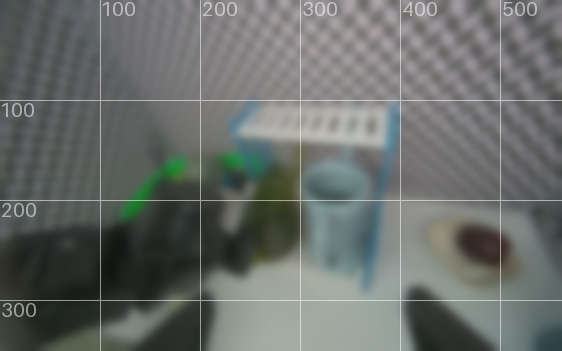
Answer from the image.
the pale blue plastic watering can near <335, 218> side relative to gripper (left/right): right
